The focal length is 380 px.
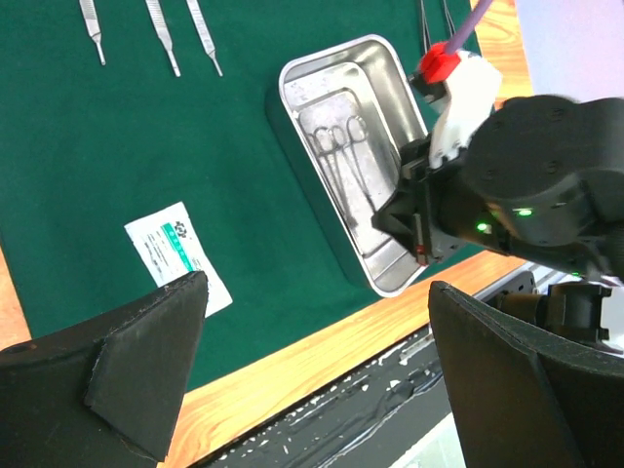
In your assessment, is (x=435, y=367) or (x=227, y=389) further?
(x=435, y=367)

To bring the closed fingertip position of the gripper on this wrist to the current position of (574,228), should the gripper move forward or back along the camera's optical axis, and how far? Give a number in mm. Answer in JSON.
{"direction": "forward", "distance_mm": 43}

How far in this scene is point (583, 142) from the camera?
16.0 cm

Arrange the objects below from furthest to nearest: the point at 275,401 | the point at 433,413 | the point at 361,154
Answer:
the point at 433,413 > the point at 361,154 > the point at 275,401

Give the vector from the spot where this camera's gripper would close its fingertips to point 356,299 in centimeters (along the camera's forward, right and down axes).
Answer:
(25.1, 4.1, 4.7)

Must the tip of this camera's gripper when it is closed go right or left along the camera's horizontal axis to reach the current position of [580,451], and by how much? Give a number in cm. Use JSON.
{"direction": "right", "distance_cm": 4.6}

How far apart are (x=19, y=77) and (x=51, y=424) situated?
0.919 ft

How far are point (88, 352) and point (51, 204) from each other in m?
0.23

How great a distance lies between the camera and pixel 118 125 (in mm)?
284

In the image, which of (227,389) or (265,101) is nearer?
(227,389)

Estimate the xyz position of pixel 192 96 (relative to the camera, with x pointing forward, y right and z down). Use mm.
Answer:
(317, -105, -119)

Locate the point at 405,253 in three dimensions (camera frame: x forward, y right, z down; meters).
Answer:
(0.442, 0.101, 0.019)

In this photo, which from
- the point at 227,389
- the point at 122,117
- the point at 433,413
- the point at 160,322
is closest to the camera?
the point at 160,322

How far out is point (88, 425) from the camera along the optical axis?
7.4 cm

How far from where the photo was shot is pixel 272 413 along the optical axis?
34.3 cm

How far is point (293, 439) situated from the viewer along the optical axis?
0.35m

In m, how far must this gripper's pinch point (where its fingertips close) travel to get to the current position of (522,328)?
0.08

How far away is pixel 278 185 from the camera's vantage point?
359 millimetres

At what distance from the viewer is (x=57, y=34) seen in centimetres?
26.6

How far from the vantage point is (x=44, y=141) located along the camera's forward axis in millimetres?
257

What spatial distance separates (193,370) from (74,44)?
0.26m

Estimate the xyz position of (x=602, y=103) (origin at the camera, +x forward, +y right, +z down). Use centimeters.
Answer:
(16.0, 12.1, -5.7)

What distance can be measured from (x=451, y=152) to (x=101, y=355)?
0.815 feet

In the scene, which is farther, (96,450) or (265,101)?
(265,101)

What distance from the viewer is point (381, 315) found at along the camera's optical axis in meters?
0.42

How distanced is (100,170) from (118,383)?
0.777 feet

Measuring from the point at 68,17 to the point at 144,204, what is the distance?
142 mm
